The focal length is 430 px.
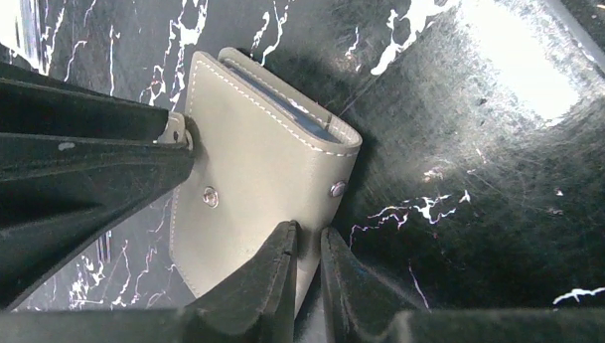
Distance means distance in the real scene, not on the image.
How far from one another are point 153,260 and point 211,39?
145 mm

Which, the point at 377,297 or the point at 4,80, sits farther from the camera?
the point at 4,80

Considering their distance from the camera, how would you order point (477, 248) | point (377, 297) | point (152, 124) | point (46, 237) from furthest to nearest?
point (152, 124) > point (46, 237) > point (477, 248) > point (377, 297)

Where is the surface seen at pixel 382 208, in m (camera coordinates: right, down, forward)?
(0.025, 0.012, 0.135)

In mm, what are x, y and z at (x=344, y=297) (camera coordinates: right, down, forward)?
(8, 25, 84)

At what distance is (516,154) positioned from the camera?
104 millimetres

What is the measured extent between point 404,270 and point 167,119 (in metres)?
0.12

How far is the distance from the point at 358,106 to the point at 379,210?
33mm

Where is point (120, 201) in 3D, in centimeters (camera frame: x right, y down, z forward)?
(-6.5, 1.1, 15.6)

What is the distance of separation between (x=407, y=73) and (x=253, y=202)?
70mm

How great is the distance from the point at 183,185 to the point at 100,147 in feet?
0.16

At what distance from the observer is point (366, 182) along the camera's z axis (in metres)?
0.14

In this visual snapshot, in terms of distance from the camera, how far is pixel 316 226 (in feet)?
0.47

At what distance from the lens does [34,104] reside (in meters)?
0.16

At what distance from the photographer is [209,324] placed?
0.132ft

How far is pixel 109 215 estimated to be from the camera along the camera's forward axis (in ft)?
0.51

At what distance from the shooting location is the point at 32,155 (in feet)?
0.41

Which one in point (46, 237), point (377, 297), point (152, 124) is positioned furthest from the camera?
point (152, 124)

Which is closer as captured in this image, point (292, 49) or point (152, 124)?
point (292, 49)

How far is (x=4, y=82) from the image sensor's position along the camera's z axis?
15.1 centimetres

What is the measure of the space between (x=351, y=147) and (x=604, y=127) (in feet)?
0.21

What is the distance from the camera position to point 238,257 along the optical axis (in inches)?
6.67

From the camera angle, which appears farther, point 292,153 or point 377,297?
point 292,153
